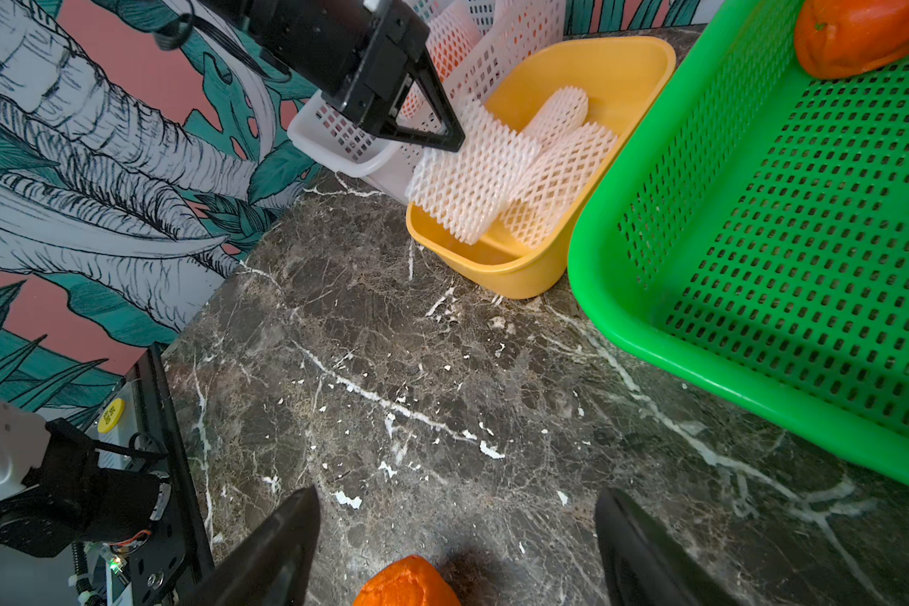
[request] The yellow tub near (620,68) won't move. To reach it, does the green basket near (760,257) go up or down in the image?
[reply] up
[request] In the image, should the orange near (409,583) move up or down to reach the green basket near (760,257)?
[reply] up
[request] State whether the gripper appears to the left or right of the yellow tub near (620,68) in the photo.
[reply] left
